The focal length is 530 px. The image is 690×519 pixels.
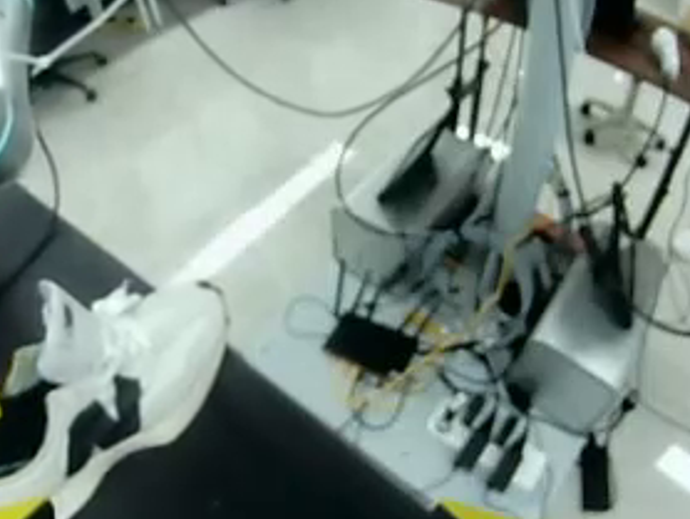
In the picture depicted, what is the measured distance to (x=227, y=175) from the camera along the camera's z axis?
185.9 centimetres

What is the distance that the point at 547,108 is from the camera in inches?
33.05

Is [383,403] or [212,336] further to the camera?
[383,403]

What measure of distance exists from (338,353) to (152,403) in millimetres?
821

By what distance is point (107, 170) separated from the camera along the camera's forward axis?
6.297 ft

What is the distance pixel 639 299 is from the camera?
1033 millimetres

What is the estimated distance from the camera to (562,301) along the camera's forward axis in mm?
1042

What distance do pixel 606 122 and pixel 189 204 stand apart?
1681mm

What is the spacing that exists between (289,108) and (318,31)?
2.598 feet

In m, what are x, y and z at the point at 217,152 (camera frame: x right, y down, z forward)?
(-0.478, -0.415, 1.943)

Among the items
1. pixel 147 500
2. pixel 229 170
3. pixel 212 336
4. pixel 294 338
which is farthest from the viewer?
pixel 229 170

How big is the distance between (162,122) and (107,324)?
75.72 inches

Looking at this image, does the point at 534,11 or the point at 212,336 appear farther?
the point at 534,11

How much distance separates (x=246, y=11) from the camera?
9.426 feet

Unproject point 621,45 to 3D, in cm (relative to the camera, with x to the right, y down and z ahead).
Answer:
(61.4, -46.2, 95.5)

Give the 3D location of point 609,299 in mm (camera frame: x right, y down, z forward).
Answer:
(574, 72, 1028)

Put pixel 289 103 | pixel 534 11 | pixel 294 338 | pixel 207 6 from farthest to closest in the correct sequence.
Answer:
pixel 207 6 → pixel 289 103 → pixel 294 338 → pixel 534 11

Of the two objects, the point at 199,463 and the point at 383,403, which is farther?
the point at 383,403

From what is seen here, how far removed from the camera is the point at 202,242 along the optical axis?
164.1 cm

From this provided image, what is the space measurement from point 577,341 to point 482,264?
32.6 centimetres

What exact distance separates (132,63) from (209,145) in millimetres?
999

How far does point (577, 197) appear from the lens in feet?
5.747

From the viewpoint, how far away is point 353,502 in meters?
0.389
